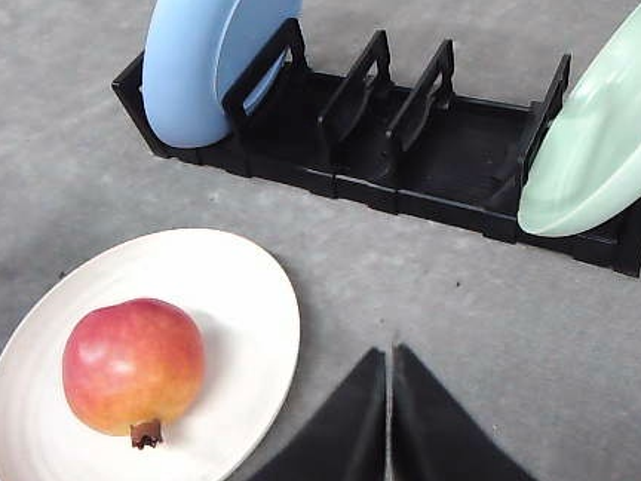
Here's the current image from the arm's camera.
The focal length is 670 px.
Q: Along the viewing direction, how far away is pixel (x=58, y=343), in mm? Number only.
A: 475
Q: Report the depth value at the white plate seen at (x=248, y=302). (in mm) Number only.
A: 461
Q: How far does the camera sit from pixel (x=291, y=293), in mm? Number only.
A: 442
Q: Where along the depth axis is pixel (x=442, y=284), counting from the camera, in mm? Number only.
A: 441
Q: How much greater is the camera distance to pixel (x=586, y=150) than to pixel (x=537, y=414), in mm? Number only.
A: 68
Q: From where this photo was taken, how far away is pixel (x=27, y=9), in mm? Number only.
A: 803
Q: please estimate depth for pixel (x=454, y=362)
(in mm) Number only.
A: 405
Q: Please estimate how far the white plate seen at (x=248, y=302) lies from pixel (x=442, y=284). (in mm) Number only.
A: 131
